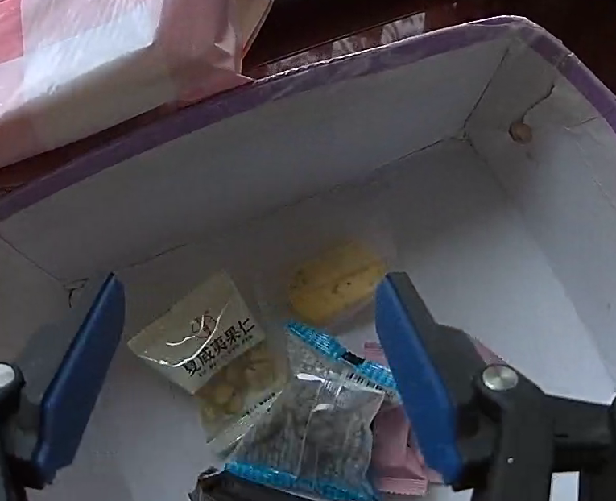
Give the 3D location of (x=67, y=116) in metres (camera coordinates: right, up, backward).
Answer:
(-0.092, 0.049, -0.168)

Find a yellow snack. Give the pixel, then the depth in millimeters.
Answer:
(336, 284), 279 millimeters

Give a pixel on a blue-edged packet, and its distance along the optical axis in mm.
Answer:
(316, 433), 232 mm

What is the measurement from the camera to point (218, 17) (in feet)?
0.60

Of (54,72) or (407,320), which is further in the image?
(54,72)

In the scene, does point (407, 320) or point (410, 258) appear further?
point (410, 258)

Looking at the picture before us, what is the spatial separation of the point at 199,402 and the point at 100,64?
179mm

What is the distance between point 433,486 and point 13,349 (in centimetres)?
22.8

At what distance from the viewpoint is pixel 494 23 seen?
225mm

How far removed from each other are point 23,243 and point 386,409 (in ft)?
0.64

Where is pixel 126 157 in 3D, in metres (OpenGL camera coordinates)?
(-0.077, 0.038, -0.198)

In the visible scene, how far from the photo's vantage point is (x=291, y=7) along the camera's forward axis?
962mm

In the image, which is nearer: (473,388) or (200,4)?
(473,388)

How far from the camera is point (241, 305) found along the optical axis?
0.888ft

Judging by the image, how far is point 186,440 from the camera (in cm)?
25.4

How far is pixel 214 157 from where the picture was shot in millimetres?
230

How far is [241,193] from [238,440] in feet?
0.44

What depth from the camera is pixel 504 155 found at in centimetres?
30.8

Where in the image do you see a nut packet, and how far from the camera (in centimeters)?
(212,353), 26.1 centimeters

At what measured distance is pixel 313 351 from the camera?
0.26m
